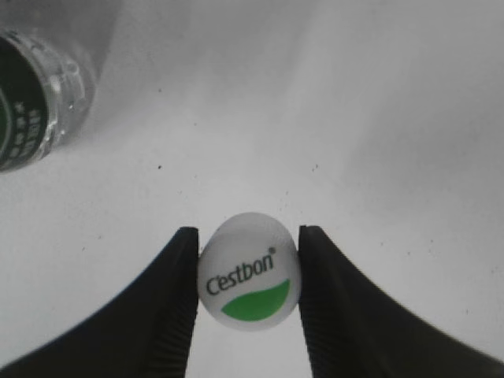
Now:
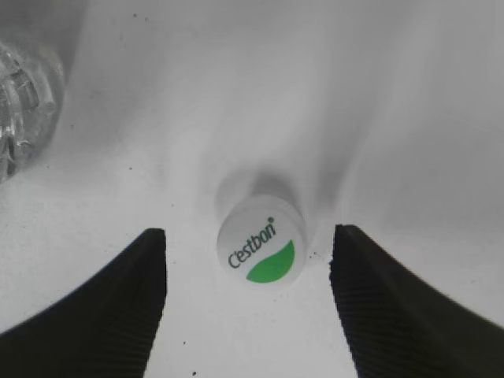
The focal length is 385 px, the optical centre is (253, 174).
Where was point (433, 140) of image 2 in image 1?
[422, 66]
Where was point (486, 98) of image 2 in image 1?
[466, 30]
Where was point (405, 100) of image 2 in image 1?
[401, 31]
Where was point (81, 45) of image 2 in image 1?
out of view
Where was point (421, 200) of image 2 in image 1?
[410, 118]
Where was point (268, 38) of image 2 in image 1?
out of view
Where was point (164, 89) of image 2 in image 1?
[196, 21]
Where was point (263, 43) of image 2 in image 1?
out of view
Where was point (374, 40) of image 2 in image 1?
out of view
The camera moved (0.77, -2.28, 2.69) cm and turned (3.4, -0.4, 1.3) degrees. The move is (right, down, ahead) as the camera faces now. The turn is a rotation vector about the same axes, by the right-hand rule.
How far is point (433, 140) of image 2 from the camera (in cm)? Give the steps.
Match in image 1: (422, 66)
Lens distortion: small
With the camera's turn undone = (422, 66) rotated by (-3.4, 0.4, -1.3) degrees = (420, 86)
Parallax in y = 86 - 140 = -54 px
Pixels from centre = 86 - 174 = -88 px
Depth = (focal length × move down - pixels from centre × move ahead) / parallax = (385 × (-2.28) - (-88) × 2.69) / (-54) = (-877.8 - (-236.72)) / (-54) = -641.08 / (-54) = 11.9 cm
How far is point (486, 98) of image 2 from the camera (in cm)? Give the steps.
Match in image 1: (466, 30)
Lens distortion: small
With the camera's turn undone = (466, 30) rotated by (-3.4, 0.4, -1.3) degrees = (462, 50)
Parallax in y = 50 - 98 = -48 px
Pixels from centre = 50 - 174 = -124 px
Depth = (focal length × move down - pixels from centre × move ahead) / parallax = (385 × (-2.28) - (-124) × 2.69) / (-48) = (-877.8 - (-333.56)) / (-48) = -544.24 / (-48) = 11.3 cm
